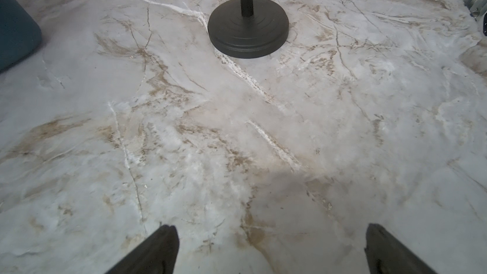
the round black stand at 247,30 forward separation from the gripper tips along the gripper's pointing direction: 0.211 metres.
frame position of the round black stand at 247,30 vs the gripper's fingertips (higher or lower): Higher.
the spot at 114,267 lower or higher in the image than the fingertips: Lower.
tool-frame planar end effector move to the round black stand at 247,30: Left: 0.033 metres; up: 0.072 metres.
